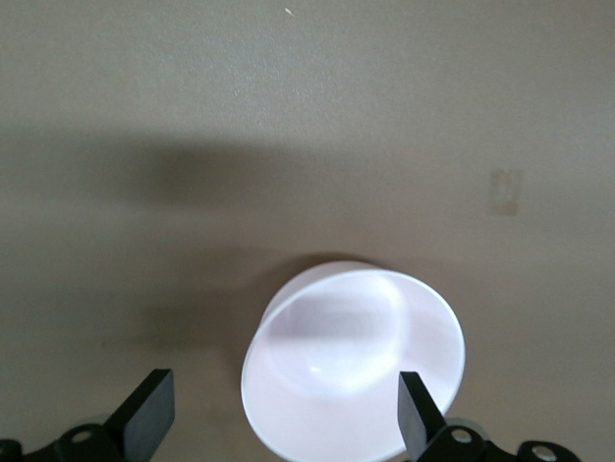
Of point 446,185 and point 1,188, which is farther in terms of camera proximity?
point 446,185

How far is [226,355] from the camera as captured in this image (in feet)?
0.748

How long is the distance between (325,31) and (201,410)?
227 millimetres

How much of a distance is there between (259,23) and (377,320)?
17.8cm

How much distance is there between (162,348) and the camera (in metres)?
0.220

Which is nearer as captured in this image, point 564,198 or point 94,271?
point 94,271

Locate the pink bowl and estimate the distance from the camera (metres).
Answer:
(353, 372), 0.244 metres

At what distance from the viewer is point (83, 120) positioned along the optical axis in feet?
0.591

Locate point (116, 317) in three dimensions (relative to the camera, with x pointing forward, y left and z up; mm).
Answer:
(210, 105, -48)

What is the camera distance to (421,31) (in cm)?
19.6

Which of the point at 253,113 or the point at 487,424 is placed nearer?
the point at 253,113

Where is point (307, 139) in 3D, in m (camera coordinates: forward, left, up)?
(0.201, 0.000, 0.048)

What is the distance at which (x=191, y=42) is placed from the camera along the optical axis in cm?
17.9

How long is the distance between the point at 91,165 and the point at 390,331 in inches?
7.57

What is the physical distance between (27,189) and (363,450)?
23.0 cm

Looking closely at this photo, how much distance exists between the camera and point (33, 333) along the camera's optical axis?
0.203 meters

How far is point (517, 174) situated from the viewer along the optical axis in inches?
8.98

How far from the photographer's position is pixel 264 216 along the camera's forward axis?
20.8 centimetres
